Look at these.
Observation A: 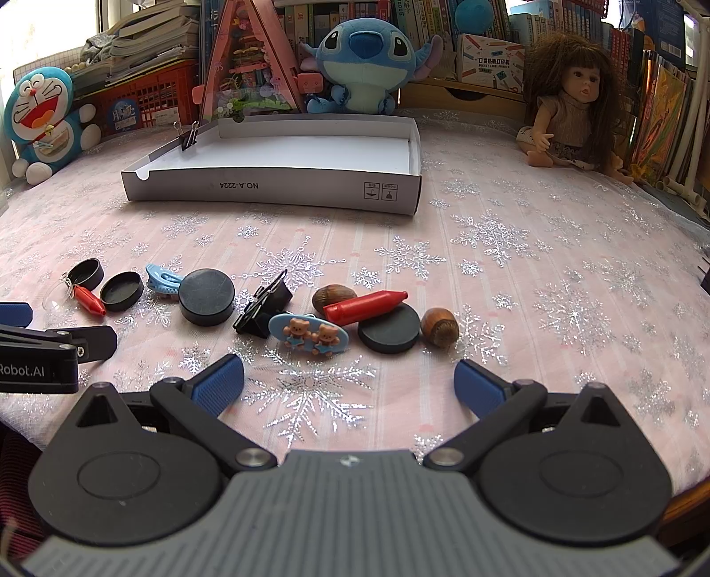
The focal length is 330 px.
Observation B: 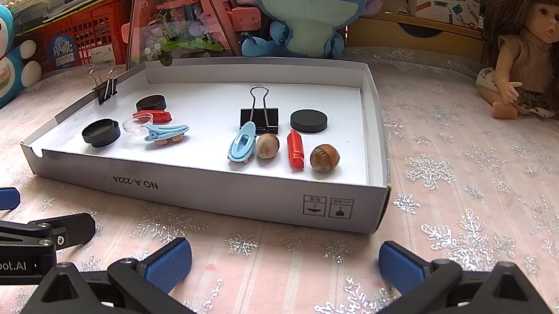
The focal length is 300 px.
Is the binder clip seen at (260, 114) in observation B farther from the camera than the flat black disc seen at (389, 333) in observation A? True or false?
True
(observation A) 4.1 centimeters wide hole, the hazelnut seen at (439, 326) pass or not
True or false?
True
